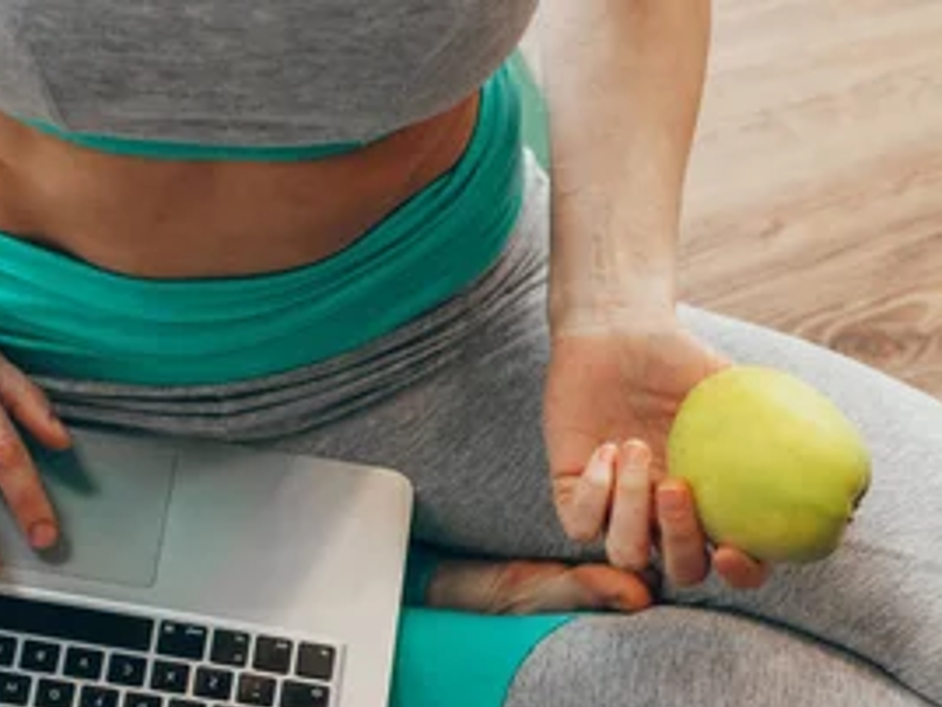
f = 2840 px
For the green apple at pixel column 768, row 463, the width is 80 mm.
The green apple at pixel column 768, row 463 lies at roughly 1096 mm from the camera.
